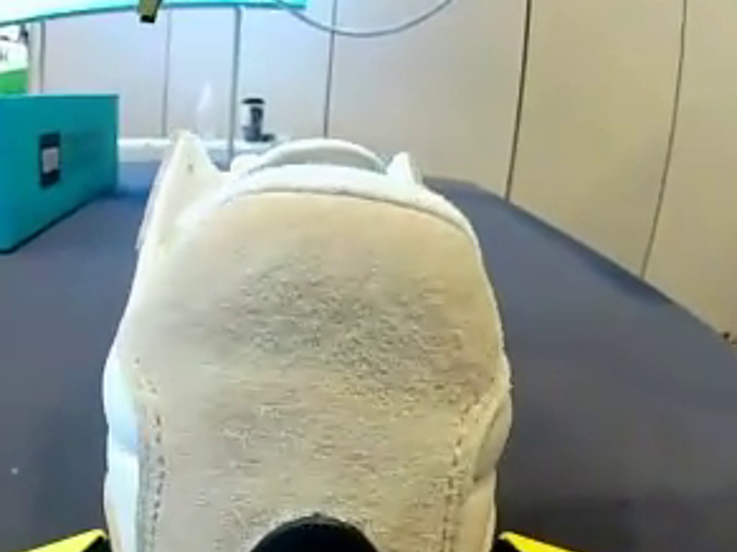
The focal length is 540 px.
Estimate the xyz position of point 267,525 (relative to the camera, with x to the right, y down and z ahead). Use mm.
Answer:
(-13, 33, 64)

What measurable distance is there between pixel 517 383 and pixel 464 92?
2091 mm

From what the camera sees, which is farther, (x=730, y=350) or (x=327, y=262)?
(x=730, y=350)

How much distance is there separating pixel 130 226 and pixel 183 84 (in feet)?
6.57

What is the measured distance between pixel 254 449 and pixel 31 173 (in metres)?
0.49

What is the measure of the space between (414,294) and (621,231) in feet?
8.54

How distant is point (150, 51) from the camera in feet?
7.11

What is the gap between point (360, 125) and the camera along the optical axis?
7.382 ft

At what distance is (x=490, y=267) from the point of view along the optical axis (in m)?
0.50

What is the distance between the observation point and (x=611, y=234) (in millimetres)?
2364

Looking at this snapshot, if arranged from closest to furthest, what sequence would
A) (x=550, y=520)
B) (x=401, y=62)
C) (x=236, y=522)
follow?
(x=236, y=522)
(x=550, y=520)
(x=401, y=62)

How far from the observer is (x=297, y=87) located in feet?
7.26

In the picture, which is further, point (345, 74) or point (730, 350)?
point (345, 74)

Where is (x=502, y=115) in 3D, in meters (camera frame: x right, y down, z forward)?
(0.583, -0.696, 2.191)

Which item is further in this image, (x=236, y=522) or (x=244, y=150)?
(x=244, y=150)

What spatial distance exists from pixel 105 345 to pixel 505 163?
2.19m

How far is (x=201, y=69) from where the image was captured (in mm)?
2207

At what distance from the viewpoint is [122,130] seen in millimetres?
2297

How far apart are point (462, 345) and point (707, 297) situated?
3004 millimetres

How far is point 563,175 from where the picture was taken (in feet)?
7.46

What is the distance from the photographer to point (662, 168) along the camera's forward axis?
2.26 meters

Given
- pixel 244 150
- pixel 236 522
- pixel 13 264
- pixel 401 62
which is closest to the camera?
pixel 236 522

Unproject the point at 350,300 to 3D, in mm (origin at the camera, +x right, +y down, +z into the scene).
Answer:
(-2, 3, 65)
